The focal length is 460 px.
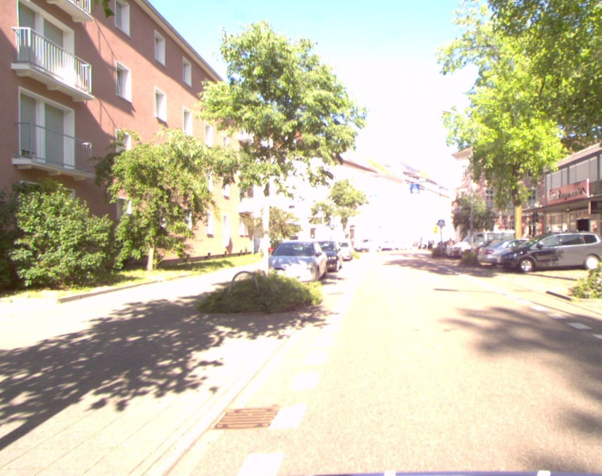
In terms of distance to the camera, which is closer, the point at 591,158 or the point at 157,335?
the point at 157,335

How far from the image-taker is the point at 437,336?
7.32 metres

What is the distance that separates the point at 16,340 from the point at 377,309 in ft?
21.8

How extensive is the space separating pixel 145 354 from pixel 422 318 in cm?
493

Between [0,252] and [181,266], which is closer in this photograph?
[0,252]

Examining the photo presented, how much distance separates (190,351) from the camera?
7.33 m

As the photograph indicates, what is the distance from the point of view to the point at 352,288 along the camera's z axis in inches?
590

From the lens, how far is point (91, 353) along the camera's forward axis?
743cm

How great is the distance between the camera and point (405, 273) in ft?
64.2

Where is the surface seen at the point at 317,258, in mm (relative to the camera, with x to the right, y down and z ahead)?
(749, 703, 15557)

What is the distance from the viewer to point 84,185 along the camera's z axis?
18.5 meters

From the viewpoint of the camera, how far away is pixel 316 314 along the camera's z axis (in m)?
10.5

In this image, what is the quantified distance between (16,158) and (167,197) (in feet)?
14.9

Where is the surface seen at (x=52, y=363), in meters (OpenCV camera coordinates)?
(-3.21, 1.70, 6.94)

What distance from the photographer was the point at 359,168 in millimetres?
65237

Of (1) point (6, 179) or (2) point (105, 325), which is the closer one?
(2) point (105, 325)

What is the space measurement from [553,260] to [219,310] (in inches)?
572

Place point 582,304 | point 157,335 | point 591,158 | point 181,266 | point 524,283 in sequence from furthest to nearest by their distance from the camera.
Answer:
point 591,158 > point 181,266 > point 524,283 > point 582,304 > point 157,335

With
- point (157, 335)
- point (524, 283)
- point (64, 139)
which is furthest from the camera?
point (64, 139)

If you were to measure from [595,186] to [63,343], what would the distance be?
29464mm

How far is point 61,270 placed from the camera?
41.5 feet

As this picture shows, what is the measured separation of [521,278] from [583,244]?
155 inches

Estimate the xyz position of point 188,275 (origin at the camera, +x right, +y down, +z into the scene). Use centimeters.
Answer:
(-408, 150, 1907)
